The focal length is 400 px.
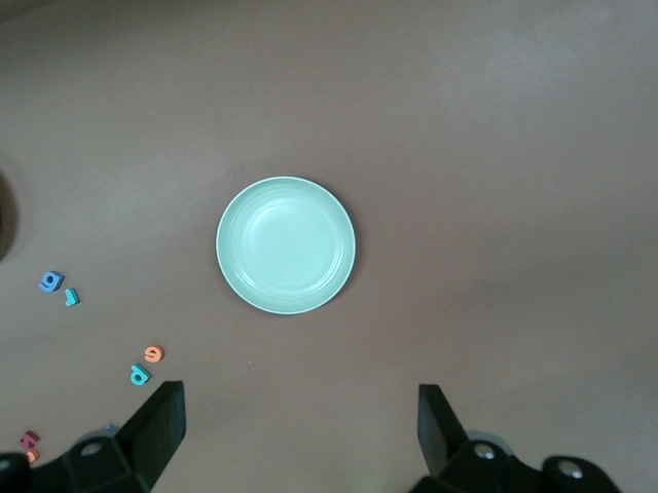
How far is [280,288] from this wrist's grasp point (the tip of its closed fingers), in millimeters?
438

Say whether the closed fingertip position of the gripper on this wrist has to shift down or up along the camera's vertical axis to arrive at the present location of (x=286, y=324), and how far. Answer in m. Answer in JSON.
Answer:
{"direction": "down", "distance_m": 0.057}

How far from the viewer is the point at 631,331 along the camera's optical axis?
0.59 metres

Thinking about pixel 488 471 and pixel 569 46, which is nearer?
pixel 488 471

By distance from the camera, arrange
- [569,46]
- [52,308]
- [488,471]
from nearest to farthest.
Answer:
[488,471] → [569,46] → [52,308]

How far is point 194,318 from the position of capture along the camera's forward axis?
24.19 inches

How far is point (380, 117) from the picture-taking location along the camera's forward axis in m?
0.56

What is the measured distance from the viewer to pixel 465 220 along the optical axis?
58.1 centimetres

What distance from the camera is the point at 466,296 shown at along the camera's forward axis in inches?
23.47

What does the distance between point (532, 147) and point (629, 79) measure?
15.7cm

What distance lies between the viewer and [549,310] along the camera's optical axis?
1.952 feet

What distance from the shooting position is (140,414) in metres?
0.12

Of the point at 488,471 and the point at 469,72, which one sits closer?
the point at 488,471

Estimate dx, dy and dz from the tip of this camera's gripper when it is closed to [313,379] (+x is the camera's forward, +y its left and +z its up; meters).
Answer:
(0.459, 0.018, -0.146)

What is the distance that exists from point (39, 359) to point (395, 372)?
56.8 centimetres

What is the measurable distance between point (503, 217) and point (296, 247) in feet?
1.00

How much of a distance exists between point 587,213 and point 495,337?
226 millimetres

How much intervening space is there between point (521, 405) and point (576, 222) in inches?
11.52

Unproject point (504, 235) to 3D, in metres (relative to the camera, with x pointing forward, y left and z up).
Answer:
(0.582, -0.254, 0.018)

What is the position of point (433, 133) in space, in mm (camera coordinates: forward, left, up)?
(565, -145, 164)

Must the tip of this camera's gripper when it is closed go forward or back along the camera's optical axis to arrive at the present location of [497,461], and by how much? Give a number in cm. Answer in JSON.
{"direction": "back", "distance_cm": 6.4}

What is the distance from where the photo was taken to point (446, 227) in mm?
583

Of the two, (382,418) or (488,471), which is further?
(382,418)

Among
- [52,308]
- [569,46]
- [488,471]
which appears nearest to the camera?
[488,471]

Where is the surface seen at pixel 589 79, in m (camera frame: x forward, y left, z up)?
(0.549, -0.360, 0.235)

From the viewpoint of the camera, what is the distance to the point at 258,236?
58.8 centimetres

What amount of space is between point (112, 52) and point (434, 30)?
0.46m
